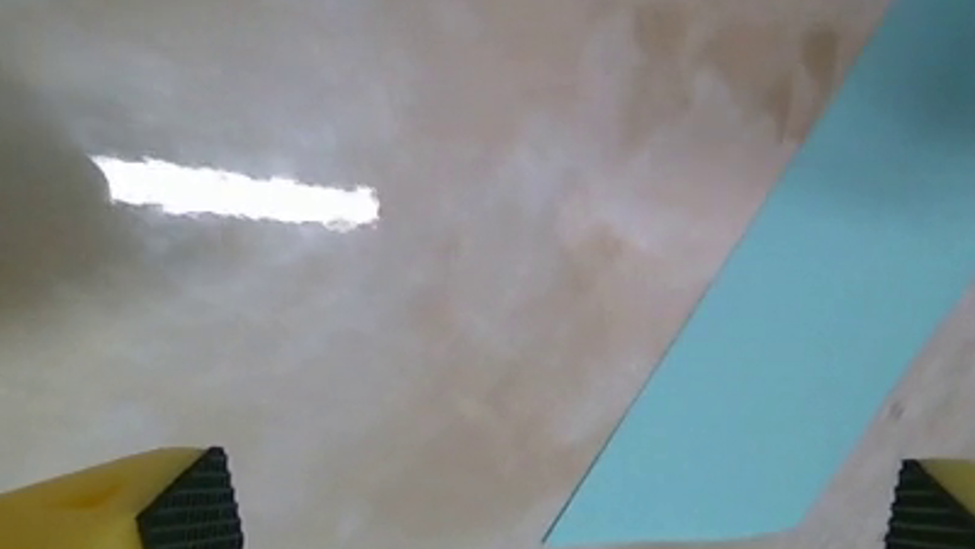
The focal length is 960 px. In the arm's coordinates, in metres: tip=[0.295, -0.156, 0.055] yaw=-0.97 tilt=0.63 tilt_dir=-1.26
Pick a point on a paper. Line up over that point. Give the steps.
Paper: pixel (961, 168)
Where the gripper would land: (369, 256)
Error right in the image ≈ 0.132 m
Error up in the image ≈ -0.039 m (measured parallel to the ground, though from here the point appears above the landing spot)
Image right, in the arm's axes = (cos(yaw), sin(yaw)) = (cos(-0.97), sin(-0.97)) = (0.565, -0.825)
Image up, in the arm's axes = (-sin(yaw), cos(yaw)) = (0.825, 0.565)
Move = error right × image right + error up × image up = 0.132 × (0.565, -0.825) + (-0.039) × (0.825, 0.565) = (0.042, -0.131) m
Target = tip + move = (0.295, -0.156) + (0.042, -0.131) = (0.337, -0.287) m
Length of the move = √(0.042² + (-0.131)²) = 0.138 m
Lined up before moving (within 0.02 m)? 0.138 ≥ 0.02, so no
